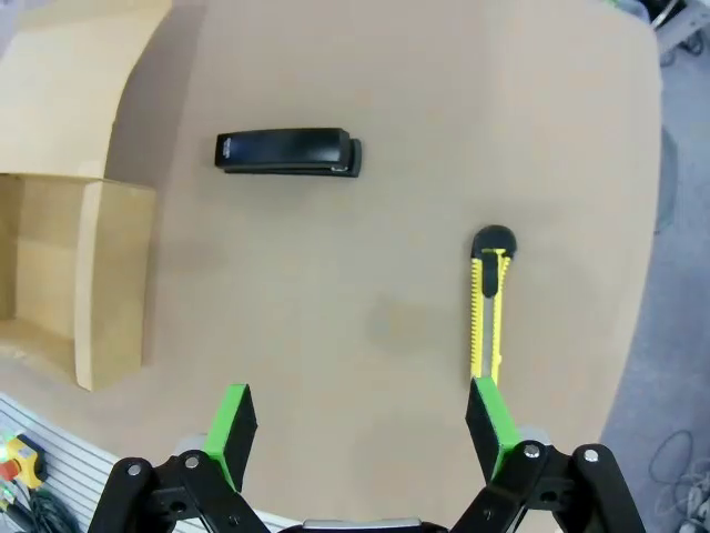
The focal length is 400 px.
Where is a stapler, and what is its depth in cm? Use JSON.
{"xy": [287, 152], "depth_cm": 28.7}
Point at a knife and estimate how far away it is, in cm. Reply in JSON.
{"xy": [486, 312], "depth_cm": 32.4}
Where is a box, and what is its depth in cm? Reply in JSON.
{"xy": [111, 283], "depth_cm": 30.1}
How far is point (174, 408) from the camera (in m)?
0.37
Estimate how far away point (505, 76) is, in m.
0.31
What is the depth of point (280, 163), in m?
0.29
